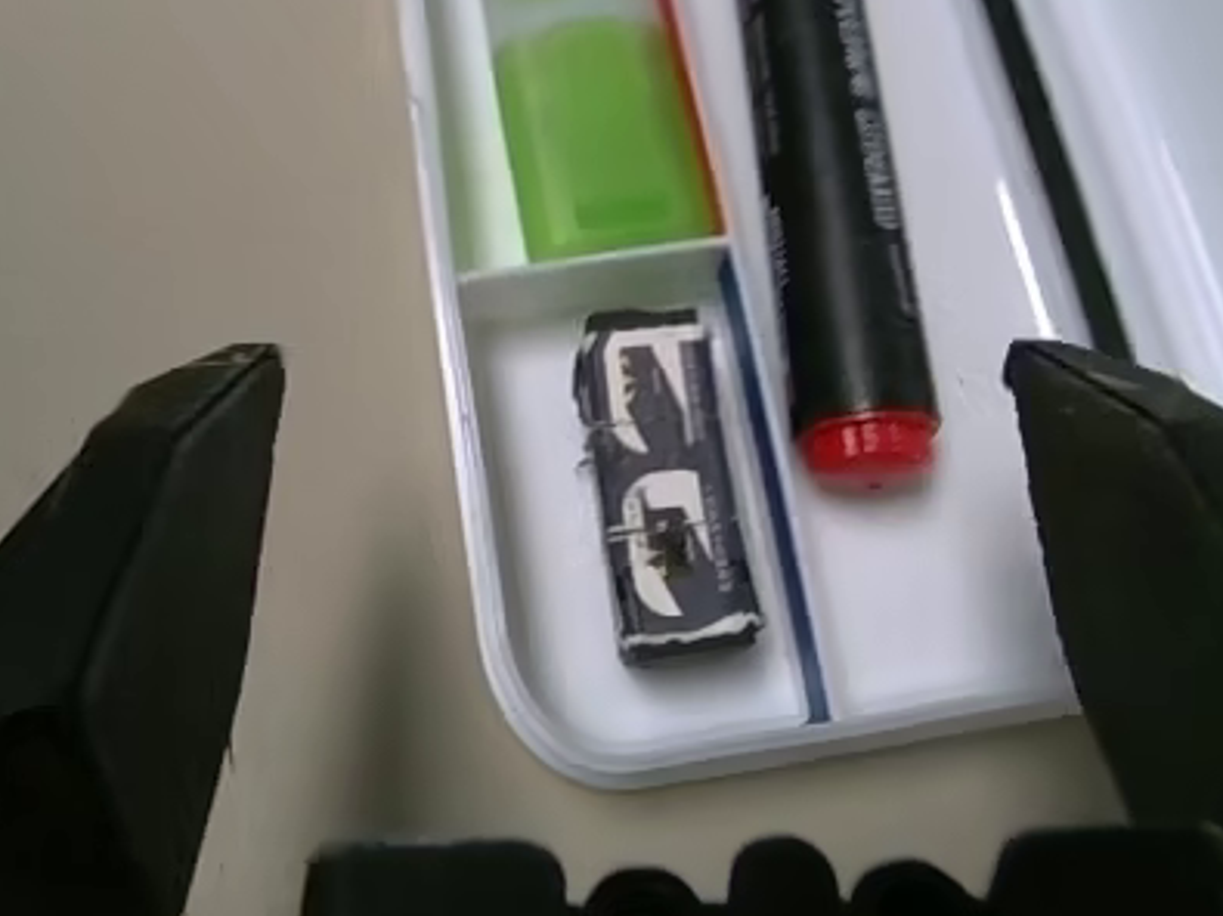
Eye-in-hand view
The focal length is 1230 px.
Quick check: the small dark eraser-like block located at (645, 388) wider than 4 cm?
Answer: No.
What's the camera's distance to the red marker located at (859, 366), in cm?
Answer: 14.9 cm.
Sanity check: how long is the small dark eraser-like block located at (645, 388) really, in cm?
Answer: 4.2 cm.
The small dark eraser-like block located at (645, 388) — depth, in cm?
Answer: 15.0 cm.
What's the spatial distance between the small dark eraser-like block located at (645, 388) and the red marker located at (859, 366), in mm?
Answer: 26 mm.
